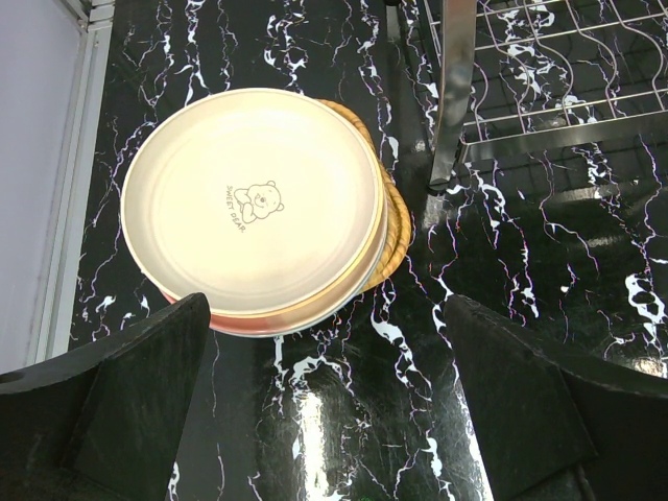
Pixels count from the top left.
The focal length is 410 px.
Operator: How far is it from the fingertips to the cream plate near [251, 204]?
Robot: 0.202 m.
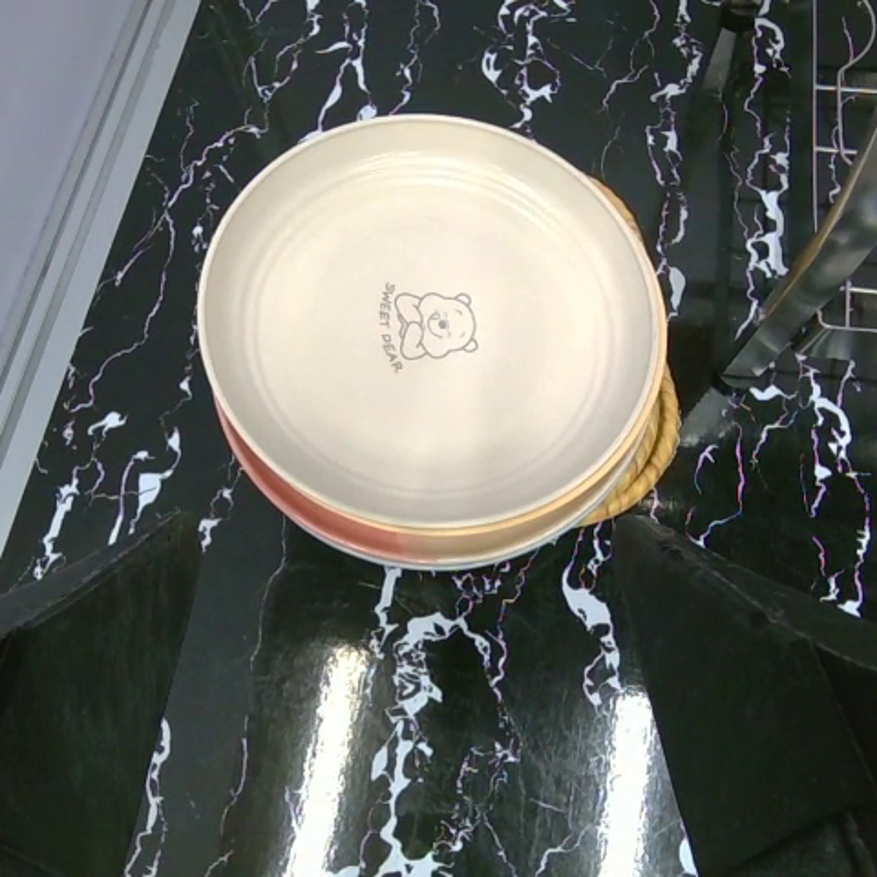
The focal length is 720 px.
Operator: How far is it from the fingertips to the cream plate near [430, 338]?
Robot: 0.185 m.
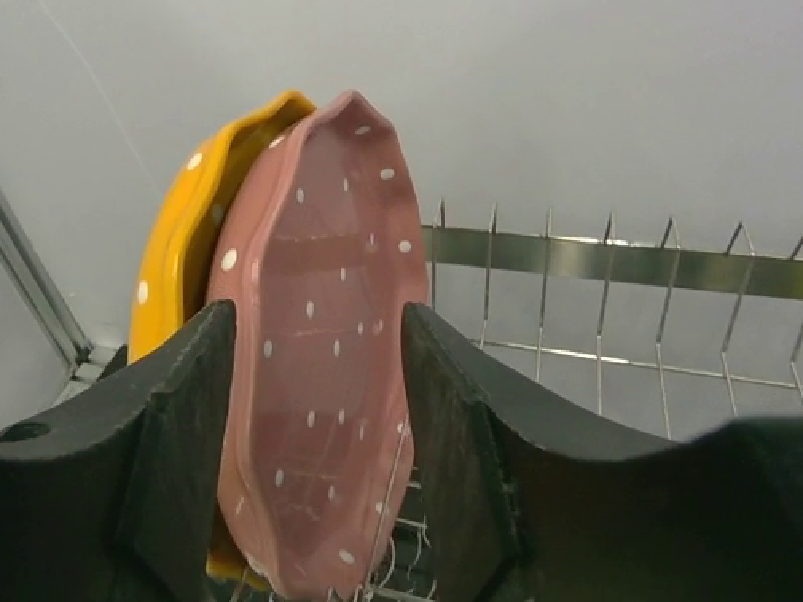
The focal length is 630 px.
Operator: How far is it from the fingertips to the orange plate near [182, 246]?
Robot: 0.054 m.
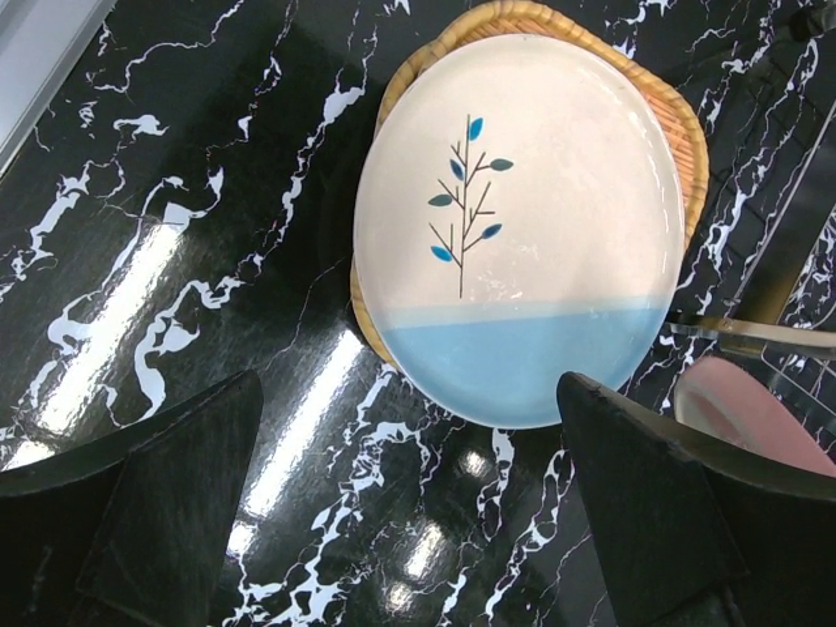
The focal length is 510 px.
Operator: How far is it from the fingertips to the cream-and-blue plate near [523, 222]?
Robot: 0.152 m.
